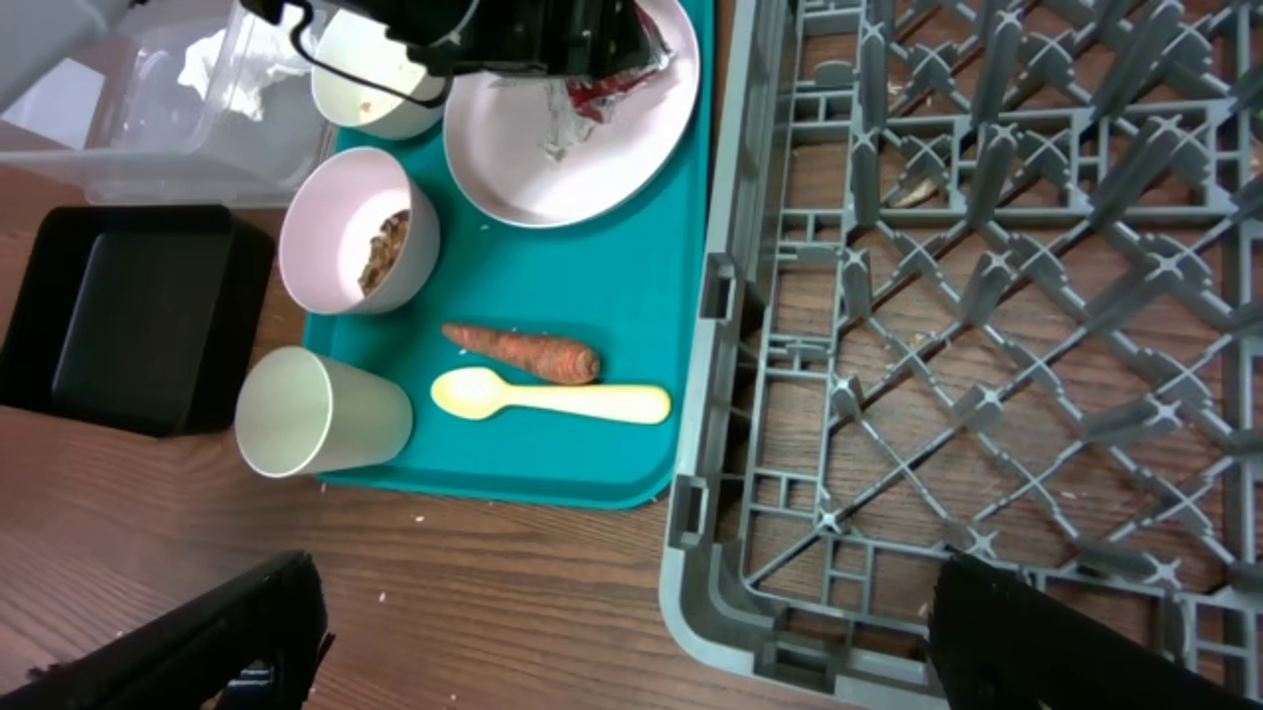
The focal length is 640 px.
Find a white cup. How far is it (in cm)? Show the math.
Pixel: (322, 413)
Edge pixels: (323, 357), (323, 470)
Span in pixels = 470 - 357 = 113 px
True span ≈ 6.6 cm
Depth = focal length * true span / span in pixels = 640 * 6.6 / 113 = 37.4 cm
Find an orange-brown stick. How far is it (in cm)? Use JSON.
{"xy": [549, 355], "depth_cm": 38.2}
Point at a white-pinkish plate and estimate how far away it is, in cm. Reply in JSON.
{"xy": [533, 190], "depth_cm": 43.5}
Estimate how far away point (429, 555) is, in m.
0.418
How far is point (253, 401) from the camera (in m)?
0.387
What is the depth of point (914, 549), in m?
0.297
